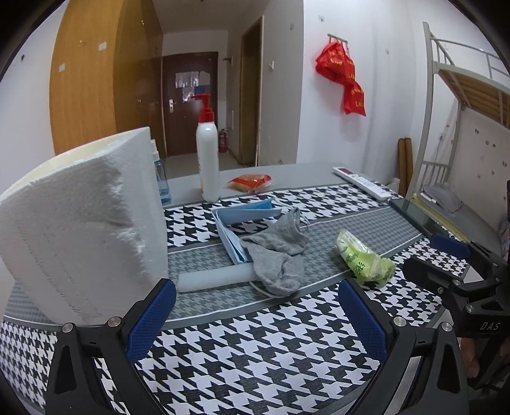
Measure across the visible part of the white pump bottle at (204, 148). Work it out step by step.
Physical span ≈ 3.7 cm
Opposite edges: (196, 149), (218, 147)
Span in the image = √((218 − 196)² + (149 − 147)²) = 22 px
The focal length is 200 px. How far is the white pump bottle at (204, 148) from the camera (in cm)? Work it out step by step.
Distance = focal length × physical span ÷ span in the image = 200 × 3.7 ÷ 22 = 33.6 cm
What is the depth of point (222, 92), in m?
3.052
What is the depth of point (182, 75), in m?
2.625
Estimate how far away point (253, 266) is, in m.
0.214
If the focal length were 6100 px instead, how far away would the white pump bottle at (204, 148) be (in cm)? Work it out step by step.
Distance = focal length × physical span ÷ span in the image = 6100 × 3.7 ÷ 22 = 1025.9 cm
